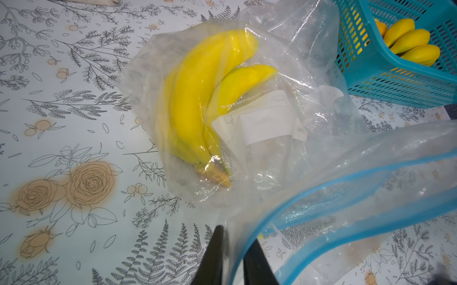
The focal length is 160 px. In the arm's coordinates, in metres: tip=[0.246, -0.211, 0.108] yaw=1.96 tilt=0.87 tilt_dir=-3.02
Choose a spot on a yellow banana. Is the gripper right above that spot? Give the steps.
Yellow banana: pixel (226, 49)
Spot straight below the gripper: (231, 232)
Error right in the picture: about 0.001 m
Error up in the picture: about 0.158 m
Picture right, in the arm's axes = (cos(yaw), sin(yaw)) = (cos(1.96), sin(1.96)) = (-0.379, 0.925)
Picture up, in the arm's axes = (-sin(yaw), cos(yaw)) = (-0.925, -0.379)
Move = error right * picture right + error up * picture up = 0.001 * (-0.379, 0.925) + 0.158 * (-0.925, -0.379) = (-0.147, -0.059) m
Target = tip + move = (0.246, -0.211) + (-0.147, -0.059) = (0.099, -0.270) m
Length of the move = sqrt((-0.147)^2 + (-0.059)^2) = 0.158 m
Lined up (within 0.02 m)? 0.158 >= 0.02, so no
